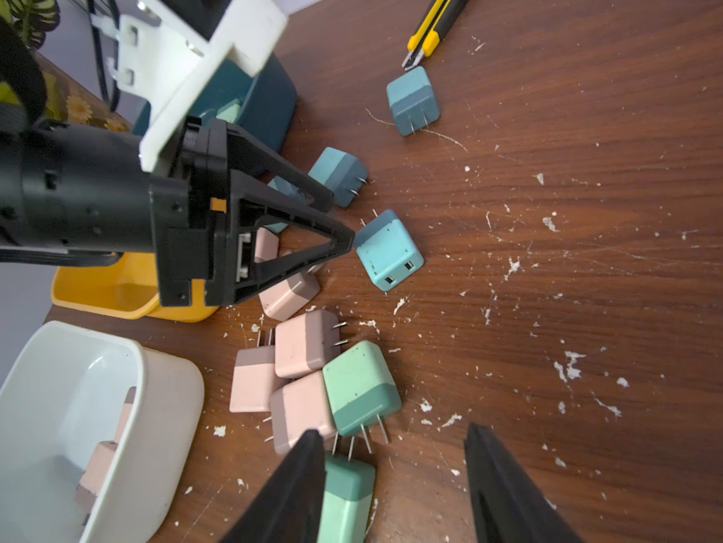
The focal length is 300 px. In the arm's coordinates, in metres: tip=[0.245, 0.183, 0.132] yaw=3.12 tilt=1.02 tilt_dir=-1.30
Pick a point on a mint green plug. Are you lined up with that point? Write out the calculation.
Mint green plug: pixel (345, 493)
Where the gripper would land if it went straight down: (466, 448)
Error right in the image ~ -0.070 m
Error up in the image ~ -0.024 m
Image right, in the arm's axes = (cos(yaw), sin(yaw)) = (cos(3.12), sin(3.12)) = (-1.000, 0.022)
Image up, in the arm's axes = (-sin(yaw), cos(yaw)) = (-0.022, -1.000)
Move = error right * image right + error up * image up = -0.070 * (-1.000, 0.022) + (-0.024) * (-0.022, -1.000) = (0.071, 0.022) m
Goal = tip + move = (0.245, 0.183) + (0.071, 0.022) = (0.316, 0.205) m
Distance to move = sqrt(0.071**2 + 0.022**2) = 0.074 m
Lined up (within 0.02 m)? 0.074 >= 0.02, so no
